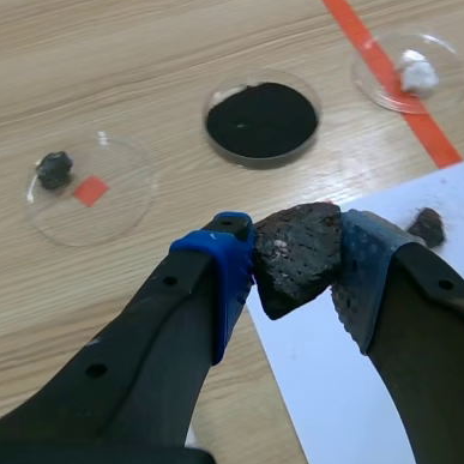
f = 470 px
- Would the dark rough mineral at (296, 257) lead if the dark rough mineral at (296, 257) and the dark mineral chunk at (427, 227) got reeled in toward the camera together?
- Yes
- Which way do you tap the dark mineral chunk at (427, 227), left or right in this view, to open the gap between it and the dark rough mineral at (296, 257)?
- Right
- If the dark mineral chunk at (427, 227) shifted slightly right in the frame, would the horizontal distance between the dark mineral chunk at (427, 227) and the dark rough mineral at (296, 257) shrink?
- No
